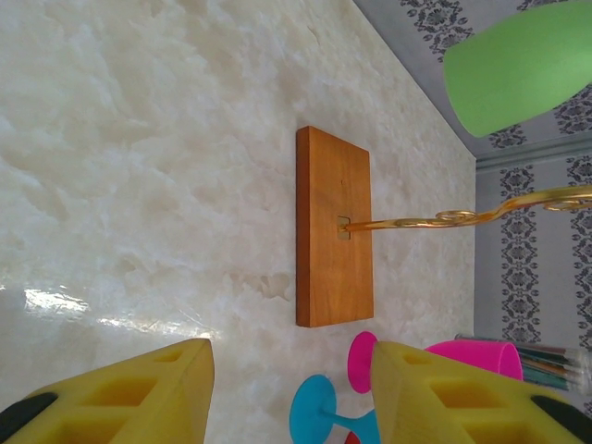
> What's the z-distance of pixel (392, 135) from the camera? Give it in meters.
about 0.572 meters
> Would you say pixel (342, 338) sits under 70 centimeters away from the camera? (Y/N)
Y
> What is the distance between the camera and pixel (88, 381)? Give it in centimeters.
about 6.8 centimeters
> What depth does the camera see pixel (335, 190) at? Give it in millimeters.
about 412 millimeters
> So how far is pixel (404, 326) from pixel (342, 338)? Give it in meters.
about 0.158 meters
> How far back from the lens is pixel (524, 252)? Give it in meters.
about 0.806 meters
